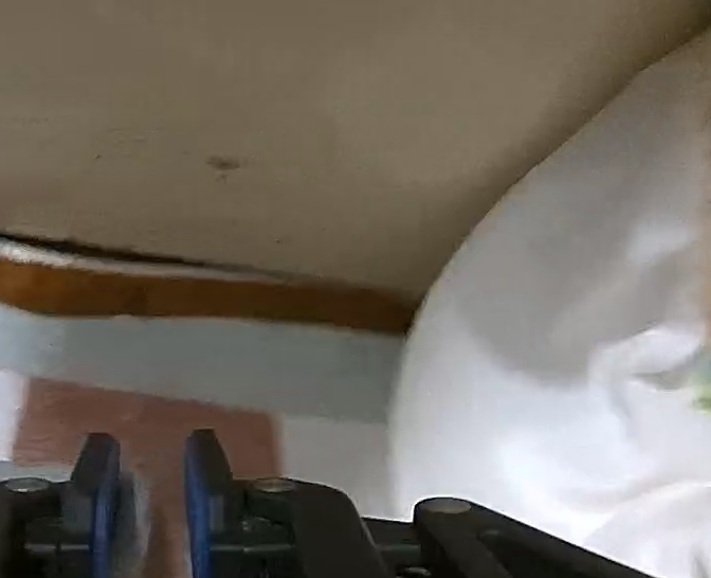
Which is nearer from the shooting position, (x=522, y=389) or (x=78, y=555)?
(x=78, y=555)

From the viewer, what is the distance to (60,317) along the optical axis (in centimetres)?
21.7

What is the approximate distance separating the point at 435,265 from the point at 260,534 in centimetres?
17.6

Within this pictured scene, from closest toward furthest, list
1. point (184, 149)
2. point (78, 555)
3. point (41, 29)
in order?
point (78, 555)
point (41, 29)
point (184, 149)

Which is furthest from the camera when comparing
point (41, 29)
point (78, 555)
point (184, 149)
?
point (184, 149)

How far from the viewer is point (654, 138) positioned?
21.2 cm

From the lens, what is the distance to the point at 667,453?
224 millimetres

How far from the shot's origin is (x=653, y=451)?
0.735ft

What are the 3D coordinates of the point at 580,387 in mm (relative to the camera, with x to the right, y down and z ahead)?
(71, 30, 235)

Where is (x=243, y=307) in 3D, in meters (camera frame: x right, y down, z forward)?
(-0.035, 0.006, 0.242)

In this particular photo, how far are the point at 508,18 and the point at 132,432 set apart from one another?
5.91 inches

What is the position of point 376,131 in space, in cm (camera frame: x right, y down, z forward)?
(0.7, -4.5, 22.4)

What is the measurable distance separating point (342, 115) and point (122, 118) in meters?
0.062

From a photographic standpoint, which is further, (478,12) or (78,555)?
(478,12)

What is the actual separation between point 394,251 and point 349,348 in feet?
0.118

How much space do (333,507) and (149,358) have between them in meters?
0.134

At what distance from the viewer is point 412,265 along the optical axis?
0.261 metres

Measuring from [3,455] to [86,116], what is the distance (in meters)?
0.096

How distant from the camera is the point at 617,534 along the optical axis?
20.9 cm

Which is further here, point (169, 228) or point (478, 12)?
point (169, 228)

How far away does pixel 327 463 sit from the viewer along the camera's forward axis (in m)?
0.210

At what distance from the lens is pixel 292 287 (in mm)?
254

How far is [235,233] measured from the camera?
0.243 metres
